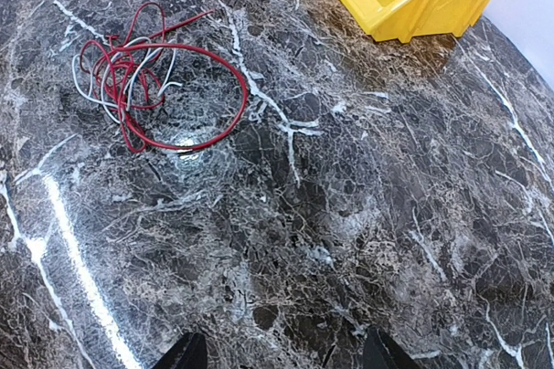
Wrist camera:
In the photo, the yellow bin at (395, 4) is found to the right of the gripper.
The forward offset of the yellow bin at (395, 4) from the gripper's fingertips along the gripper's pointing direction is 21 centimeters.
